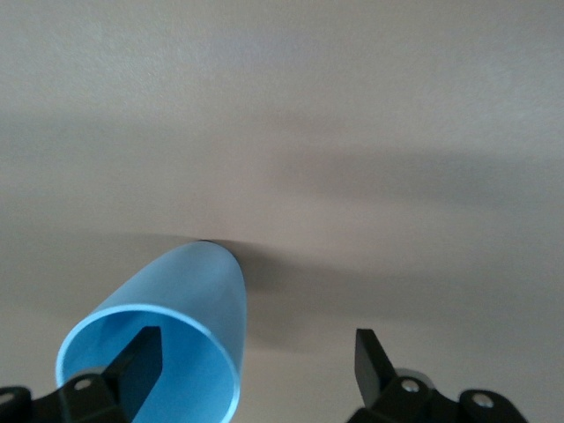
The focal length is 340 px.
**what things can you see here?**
a blue cup and the two black fingers of a gripper, over a plain greyish surface.

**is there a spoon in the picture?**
no, there's no spoon.

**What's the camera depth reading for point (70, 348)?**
5.6 inches

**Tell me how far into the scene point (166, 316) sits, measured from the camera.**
8.8 inches

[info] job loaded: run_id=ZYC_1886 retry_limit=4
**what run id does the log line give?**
the run id is ZYC_1886.

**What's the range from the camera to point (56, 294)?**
10.0 inches

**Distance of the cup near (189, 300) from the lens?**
5.9 inches

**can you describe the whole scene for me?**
a plain blue cup sits on a smooth, greyish surface with its open end facing the camera. the black fingers of a gripper come in from the bottom edge, and the left one overlaps the cup's opening. soft shadows stretch across the otherwise empty surface.

